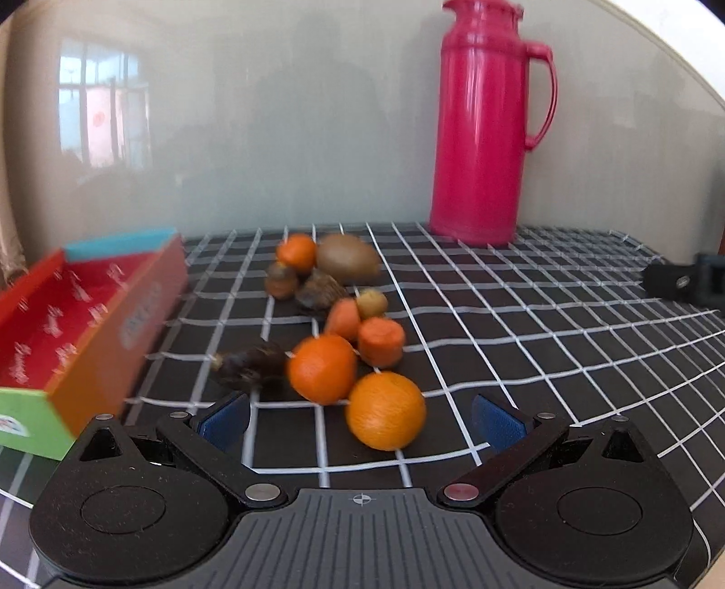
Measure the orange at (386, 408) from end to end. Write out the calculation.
Physical size ≈ 3.9 cm
Edge pixels: (373, 448), (398, 374)
Apparent size = √((398 − 373)² + (448 − 374)²) = 78 px
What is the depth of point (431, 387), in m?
0.206
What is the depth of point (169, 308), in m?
0.268
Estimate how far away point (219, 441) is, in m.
0.100
